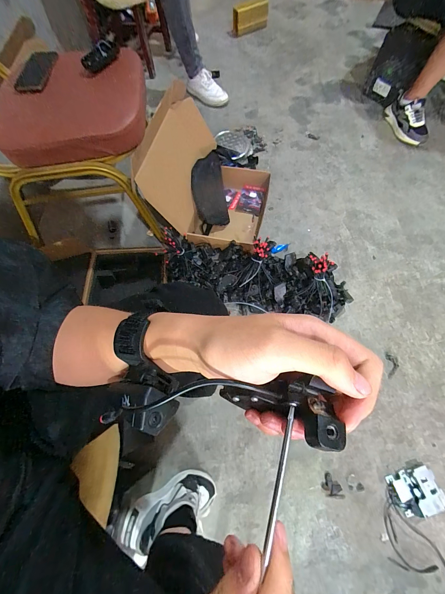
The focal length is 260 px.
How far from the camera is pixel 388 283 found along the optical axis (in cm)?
89.0

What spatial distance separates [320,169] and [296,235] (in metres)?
0.295

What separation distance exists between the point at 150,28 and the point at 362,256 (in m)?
1.073

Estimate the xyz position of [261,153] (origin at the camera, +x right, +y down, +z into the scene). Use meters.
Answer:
(0.165, -0.609, 1.089)

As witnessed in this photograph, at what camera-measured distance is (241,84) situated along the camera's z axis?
3.456 feet

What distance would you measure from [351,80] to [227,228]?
0.721 meters

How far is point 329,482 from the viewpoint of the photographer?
0.702 metres

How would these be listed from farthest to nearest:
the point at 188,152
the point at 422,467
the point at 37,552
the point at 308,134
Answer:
the point at 308,134 → the point at 188,152 → the point at 422,467 → the point at 37,552

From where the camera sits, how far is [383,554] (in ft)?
2.086

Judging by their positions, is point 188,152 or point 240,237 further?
point 240,237

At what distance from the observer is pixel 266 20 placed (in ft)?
3.086

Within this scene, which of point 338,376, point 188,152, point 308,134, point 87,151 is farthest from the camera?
point 308,134

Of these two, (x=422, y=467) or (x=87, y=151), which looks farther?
(x=422, y=467)

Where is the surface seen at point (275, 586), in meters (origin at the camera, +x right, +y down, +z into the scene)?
(0.024, 0.129, 0.118)

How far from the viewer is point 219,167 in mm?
1019

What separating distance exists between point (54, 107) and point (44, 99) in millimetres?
28

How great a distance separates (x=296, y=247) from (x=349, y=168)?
38.3cm

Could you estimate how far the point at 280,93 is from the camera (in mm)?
1061

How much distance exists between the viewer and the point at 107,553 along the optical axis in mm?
327

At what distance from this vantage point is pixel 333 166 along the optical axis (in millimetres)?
1040

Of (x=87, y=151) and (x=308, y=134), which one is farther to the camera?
(x=308, y=134)

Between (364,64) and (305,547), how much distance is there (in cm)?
155.2

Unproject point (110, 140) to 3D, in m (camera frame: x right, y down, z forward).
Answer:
(-0.265, -0.370, 0.603)
